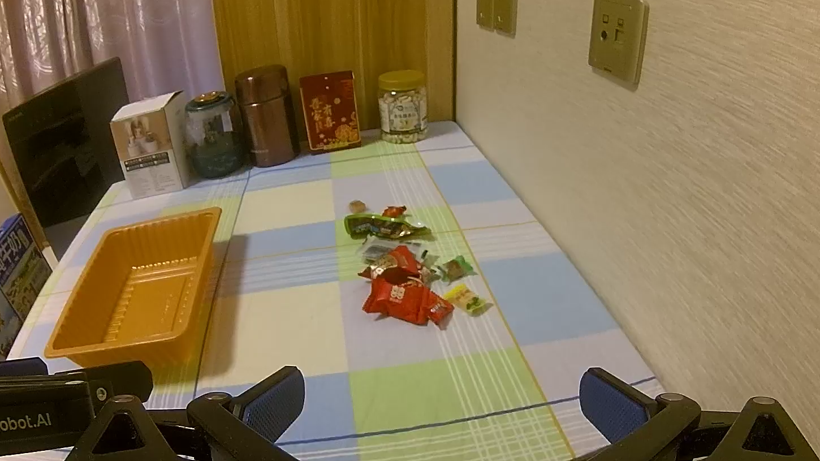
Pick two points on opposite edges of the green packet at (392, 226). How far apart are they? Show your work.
True span: about 11.4 cm
Edges: (344, 225), (427, 227)
Span in the image = sqrt((427 - 344)^2 + (227 - 225)^2) = 83 px
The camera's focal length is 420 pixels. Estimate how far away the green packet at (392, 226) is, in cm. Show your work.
Distance from the camera = focal length * true span / span in the image = 420 * 11.4 / 83 = 57.7 cm
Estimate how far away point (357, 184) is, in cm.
72.1
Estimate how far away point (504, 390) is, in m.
0.39
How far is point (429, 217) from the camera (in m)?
0.63
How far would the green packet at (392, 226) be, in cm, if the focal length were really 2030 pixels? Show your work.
Distance from the camera = focal length * true span / span in the image = 2030 * 11.4 / 83 = 278.8 cm
